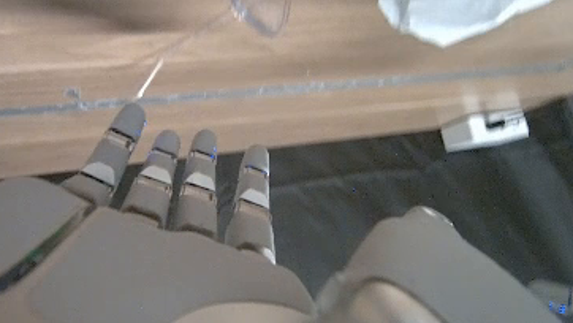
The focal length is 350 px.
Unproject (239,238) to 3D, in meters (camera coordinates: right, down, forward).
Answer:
(-0.015, 0.022, 0.109)

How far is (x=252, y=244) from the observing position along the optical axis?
10.9 cm

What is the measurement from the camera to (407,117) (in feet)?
2.088

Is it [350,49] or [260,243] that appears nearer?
[260,243]

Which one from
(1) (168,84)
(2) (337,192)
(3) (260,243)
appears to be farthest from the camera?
(2) (337,192)

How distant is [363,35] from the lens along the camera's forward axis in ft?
1.001

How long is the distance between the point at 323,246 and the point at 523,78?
36.5 centimetres

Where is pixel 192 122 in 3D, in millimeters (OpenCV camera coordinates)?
(-117, -44, 418)

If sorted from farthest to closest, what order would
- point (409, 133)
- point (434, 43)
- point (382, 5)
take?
point (409, 133)
point (434, 43)
point (382, 5)

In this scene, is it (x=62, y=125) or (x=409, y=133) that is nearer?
(x=62, y=125)

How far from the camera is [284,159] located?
0.646m

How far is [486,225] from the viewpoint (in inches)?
30.04

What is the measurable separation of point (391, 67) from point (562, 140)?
2.269 ft

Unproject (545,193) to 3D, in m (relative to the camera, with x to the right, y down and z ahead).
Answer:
(0.519, 0.060, 0.830)

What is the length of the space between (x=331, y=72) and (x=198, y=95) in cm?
13.5

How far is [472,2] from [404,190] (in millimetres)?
507

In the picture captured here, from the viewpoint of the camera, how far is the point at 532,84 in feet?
1.938

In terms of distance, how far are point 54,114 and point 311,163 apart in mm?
447

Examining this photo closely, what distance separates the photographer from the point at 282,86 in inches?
14.55

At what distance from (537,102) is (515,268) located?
0.955ft

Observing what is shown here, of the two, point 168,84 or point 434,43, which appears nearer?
point 168,84

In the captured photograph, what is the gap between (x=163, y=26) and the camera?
0.220 metres

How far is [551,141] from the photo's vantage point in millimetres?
871
